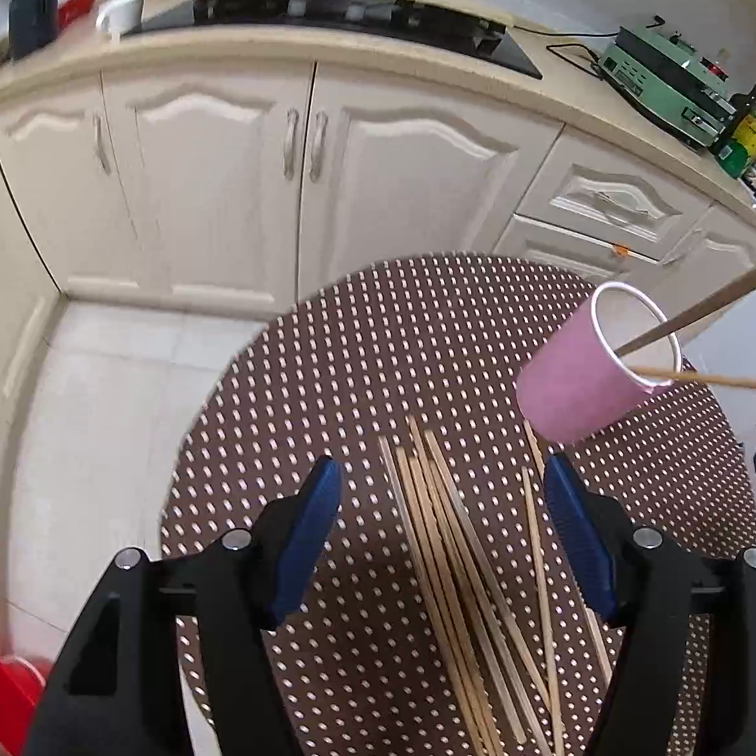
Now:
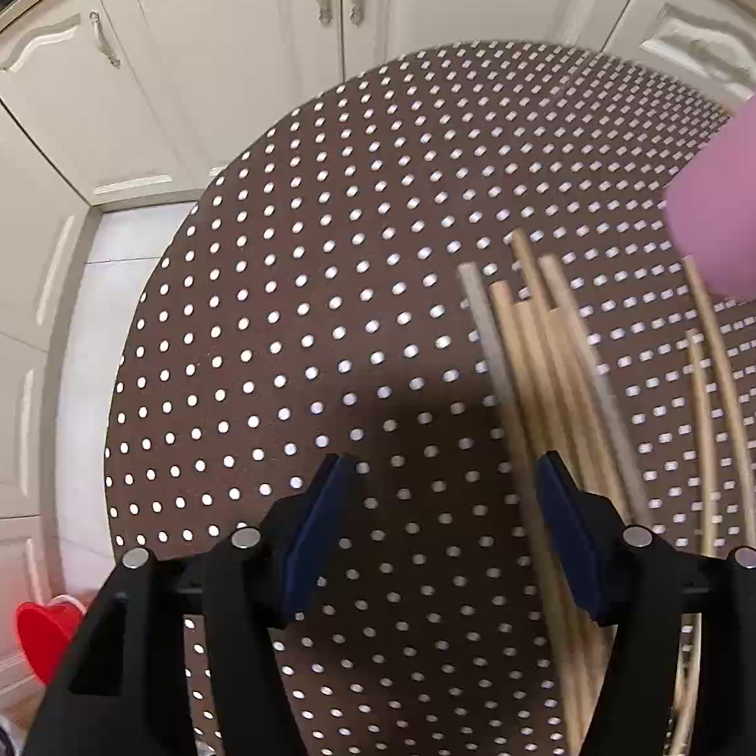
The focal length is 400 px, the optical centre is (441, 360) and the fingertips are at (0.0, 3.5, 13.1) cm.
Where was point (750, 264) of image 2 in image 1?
[567, 427]
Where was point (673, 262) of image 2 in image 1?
[518, 424]
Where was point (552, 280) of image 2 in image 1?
[432, 445]
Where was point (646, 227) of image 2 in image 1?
[501, 402]
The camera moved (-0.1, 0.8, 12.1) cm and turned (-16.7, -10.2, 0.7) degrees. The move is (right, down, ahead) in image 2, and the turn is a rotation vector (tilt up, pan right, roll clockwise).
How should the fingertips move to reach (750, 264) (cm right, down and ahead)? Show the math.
Match in image 1: (567, 427)
Lens distortion: too large to triangulate
Estimated depth ≈ 13.6 cm
Right of the camera ≈ 13.9 cm
Down from the camera ≈ -4.3 cm
Offset = (right, down, depth) - fingertips = (13.9, -4.3, 13.6) - (0.0, 3.5, 13.1) = (13.9, -7.8, 0.5) cm
Would the fingertips close on that exact spot? no
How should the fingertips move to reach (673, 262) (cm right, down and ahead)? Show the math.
Match in image 1: (518, 424)
Lens distortion: too large to triangulate
Estimated depth ≈ 16.3 cm
Right of the camera ≈ 11.1 cm
Down from the camera ≈ -4.7 cm
Offset = (right, down, depth) - fingertips = (11.1, -4.7, 16.3) - (0.0, 3.5, 13.1) = (11.1, -8.2, 3.2) cm
Would the fingertips close on that exact spot? no
